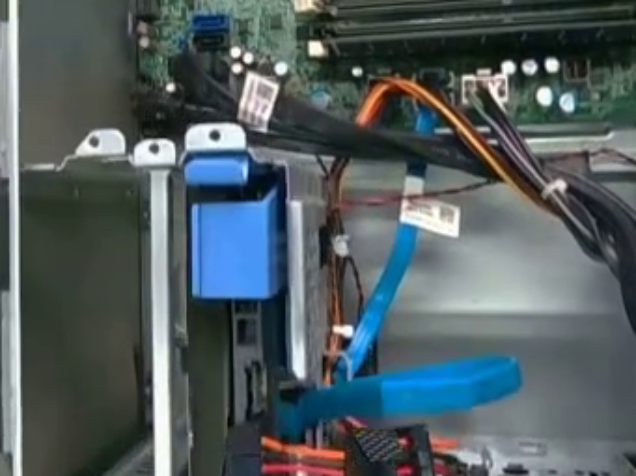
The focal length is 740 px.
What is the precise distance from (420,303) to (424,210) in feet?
0.258

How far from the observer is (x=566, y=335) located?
0.351 m

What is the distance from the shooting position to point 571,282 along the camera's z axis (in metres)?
0.350

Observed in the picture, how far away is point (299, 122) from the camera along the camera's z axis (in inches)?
10.84

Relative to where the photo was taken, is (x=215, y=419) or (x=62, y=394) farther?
(x=62, y=394)

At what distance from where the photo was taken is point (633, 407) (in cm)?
34.9

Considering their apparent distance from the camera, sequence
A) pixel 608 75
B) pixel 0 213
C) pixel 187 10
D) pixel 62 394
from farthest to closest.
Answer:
pixel 187 10 → pixel 608 75 → pixel 62 394 → pixel 0 213

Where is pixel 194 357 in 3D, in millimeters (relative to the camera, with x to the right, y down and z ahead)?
(-36, 34, 213)

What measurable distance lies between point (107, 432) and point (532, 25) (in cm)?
25.0

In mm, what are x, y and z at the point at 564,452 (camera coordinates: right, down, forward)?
(111, 97, 352)

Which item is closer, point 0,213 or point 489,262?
point 0,213

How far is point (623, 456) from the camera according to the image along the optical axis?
1.117ft

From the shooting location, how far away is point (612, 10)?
31.5 centimetres

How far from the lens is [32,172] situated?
0.212 m

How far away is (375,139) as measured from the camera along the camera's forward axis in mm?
279

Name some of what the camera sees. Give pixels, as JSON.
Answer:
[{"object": "blue data cable", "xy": [413, 381]}]

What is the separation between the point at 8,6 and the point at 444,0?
0.640 ft
